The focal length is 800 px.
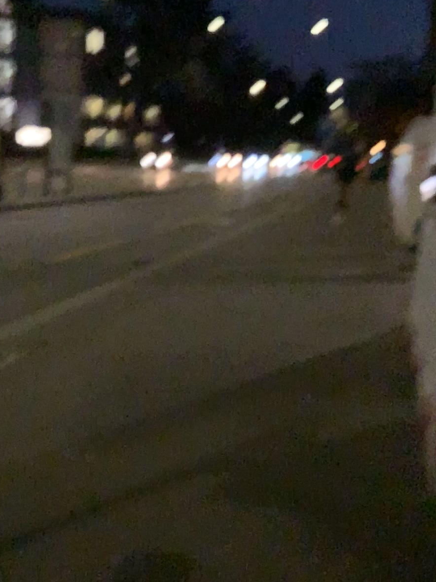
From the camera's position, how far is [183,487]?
325 cm

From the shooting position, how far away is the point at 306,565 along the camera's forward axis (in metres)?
2.67

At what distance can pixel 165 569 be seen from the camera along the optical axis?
2590 mm

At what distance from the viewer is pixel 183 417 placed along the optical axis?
4.12m

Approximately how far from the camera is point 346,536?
2.91 m

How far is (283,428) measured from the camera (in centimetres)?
403

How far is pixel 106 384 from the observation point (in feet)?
15.3

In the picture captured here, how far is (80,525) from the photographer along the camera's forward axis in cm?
287

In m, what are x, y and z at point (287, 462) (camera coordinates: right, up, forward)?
(0.31, -0.78, 3.59)

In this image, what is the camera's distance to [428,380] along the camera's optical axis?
4379mm
